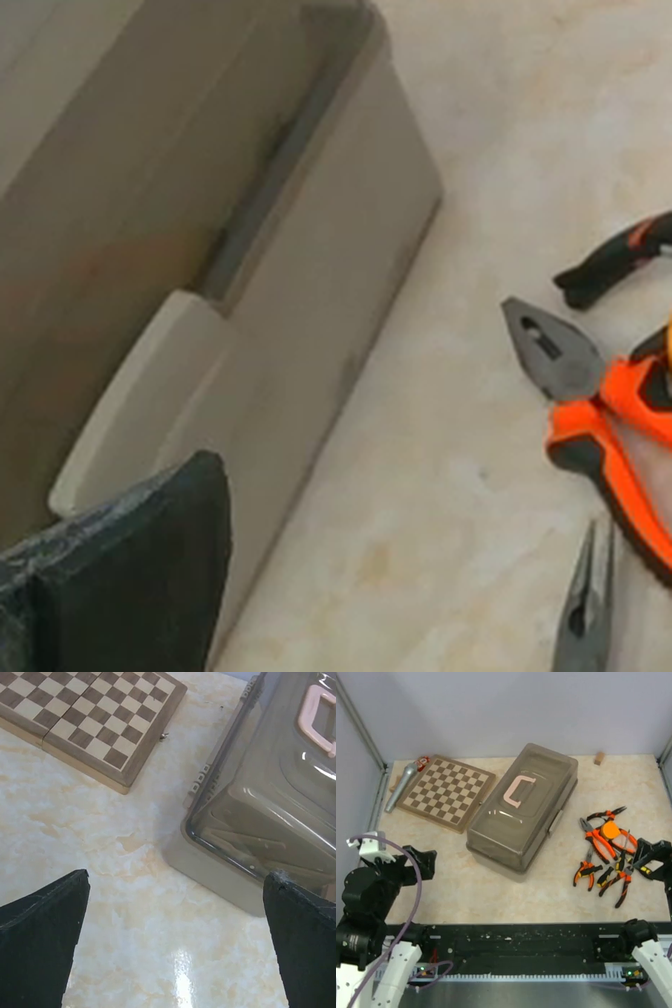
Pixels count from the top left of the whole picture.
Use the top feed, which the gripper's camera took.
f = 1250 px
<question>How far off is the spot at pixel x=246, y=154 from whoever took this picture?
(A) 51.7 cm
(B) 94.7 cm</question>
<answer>A</answer>
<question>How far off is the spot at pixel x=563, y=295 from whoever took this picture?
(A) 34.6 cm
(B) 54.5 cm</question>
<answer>B</answer>
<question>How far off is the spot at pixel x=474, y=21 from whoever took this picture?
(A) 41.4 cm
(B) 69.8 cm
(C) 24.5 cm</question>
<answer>B</answer>
